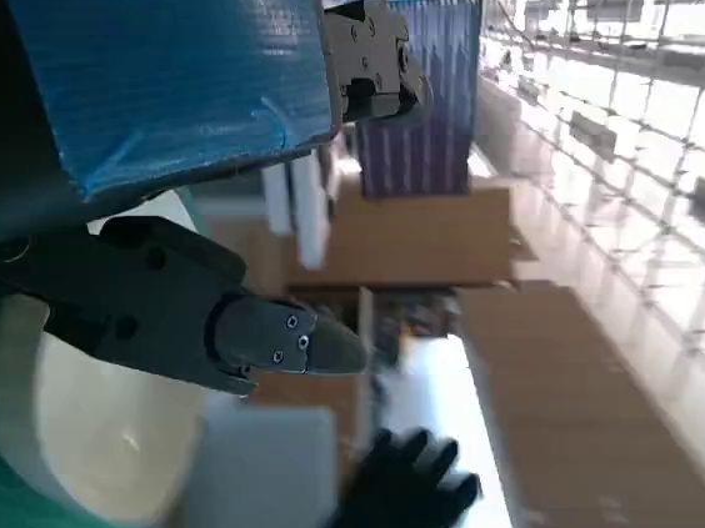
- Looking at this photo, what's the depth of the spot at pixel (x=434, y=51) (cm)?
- Its depth is about 128.4 cm.
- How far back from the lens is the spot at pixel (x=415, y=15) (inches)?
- It's roughly 49.2 in from the lens.
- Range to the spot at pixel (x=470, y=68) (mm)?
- Approximately 1294 mm.
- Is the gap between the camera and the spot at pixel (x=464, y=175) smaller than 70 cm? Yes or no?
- No.
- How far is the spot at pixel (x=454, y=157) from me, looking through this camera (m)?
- Approximately 1.390 m.
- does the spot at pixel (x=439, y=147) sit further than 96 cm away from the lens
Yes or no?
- Yes.
